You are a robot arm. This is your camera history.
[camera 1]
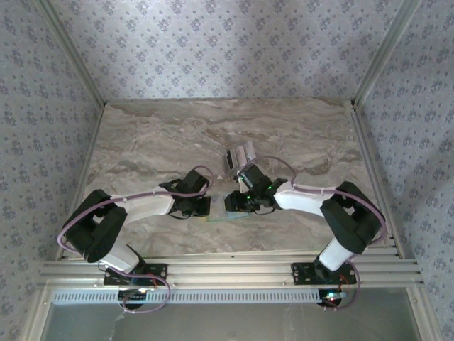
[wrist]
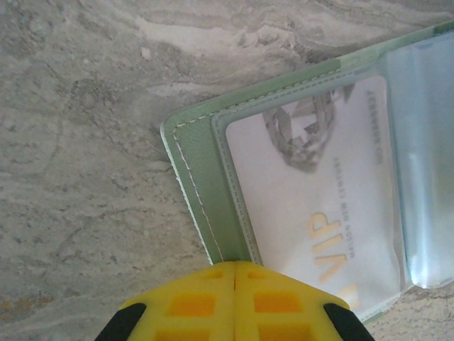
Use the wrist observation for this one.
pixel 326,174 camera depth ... 3.5 inches
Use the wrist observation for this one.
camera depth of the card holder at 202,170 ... 3.1 inches
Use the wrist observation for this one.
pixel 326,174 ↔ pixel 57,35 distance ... 3.3 inches
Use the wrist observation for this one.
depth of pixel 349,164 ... 3.6 inches
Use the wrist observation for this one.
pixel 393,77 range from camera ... 3.6 inches
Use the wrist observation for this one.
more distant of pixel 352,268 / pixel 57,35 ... pixel 352,268
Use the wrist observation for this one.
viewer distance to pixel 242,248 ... 3.4 inches
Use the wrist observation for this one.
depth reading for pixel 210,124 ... 3.0 inches
